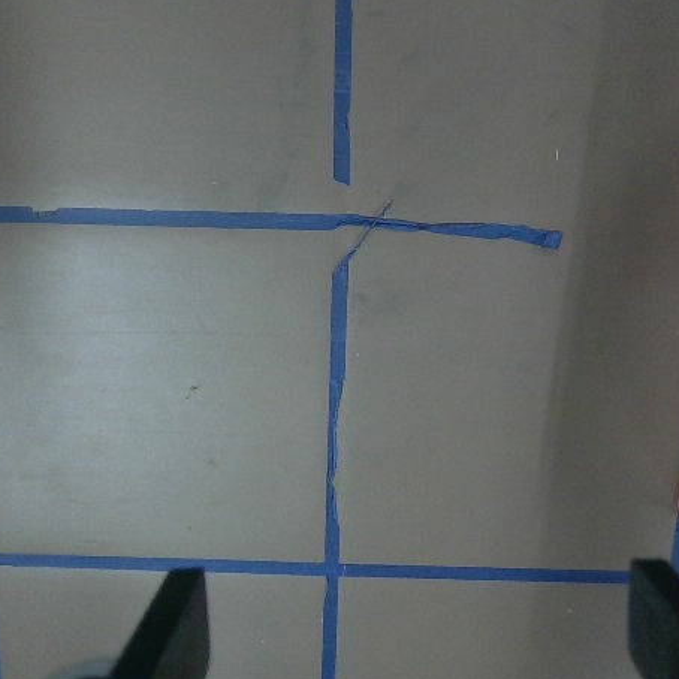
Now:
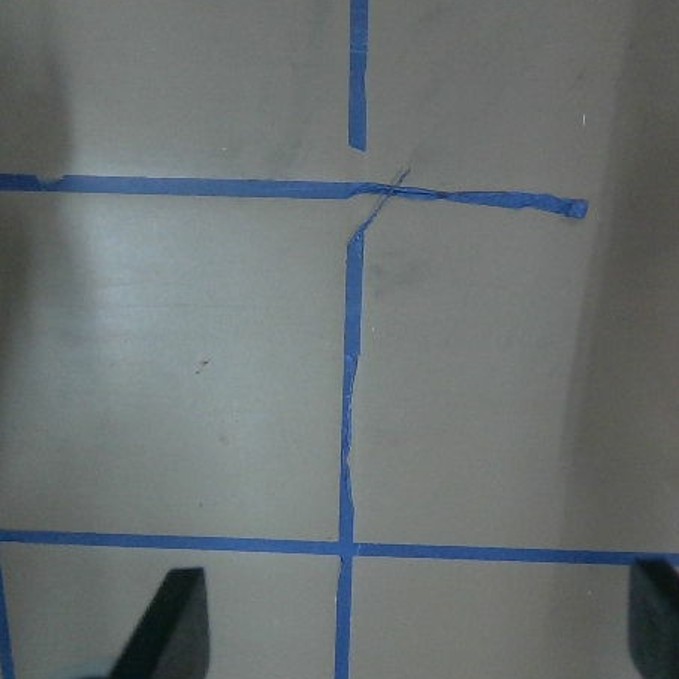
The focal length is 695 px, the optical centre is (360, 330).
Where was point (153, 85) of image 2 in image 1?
[146, 122]
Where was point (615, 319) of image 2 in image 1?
[590, 344]
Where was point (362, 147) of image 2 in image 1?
[347, 181]
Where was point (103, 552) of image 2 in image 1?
[93, 575]
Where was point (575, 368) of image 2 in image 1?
[552, 392]
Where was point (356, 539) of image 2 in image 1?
[342, 560]
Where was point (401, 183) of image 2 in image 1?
[384, 215]
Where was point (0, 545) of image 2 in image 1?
out of view
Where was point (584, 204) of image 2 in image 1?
[558, 235]
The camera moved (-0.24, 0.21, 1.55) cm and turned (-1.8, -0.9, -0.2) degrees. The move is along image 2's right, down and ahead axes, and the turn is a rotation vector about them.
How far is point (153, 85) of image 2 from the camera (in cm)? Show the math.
Match in image 1: (146, 122)
Lens distortion: small
Without the rotation = (146, 122) rotated by (1.8, 0.9, 0.2) degrees = (157, 98)
Parallax in y = 98 - 85 = 13 px
Pixels from centre = 98 - 330 = -232 px
Depth = (focal length · move down - pixels from centre · move ahead) / parallax = (695 · 0.21 - (-232) · 1.55) / 13 = (145.95 - (-359.6)) / 13 = 505.55 / 13 = 38.9 cm
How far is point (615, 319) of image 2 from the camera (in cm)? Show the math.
Match in image 1: (590, 344)
Lens distortion: small
Without the rotation = (590, 344) rotated by (1.8, 0.9, 0.2) degrees = (602, 323)
Parallax in x = 602 - 615 = -13 px
Pixels from centre = 602 - 360 = 242 px
Depth = (focal length · move right - pixels from centre · move ahead) / parallax = (695 · (-0.24) - 242 · 1.55) / (-13) = (-166.8 - 375.1) / (-13) = -541.9 / (-13) = 41.7 cm
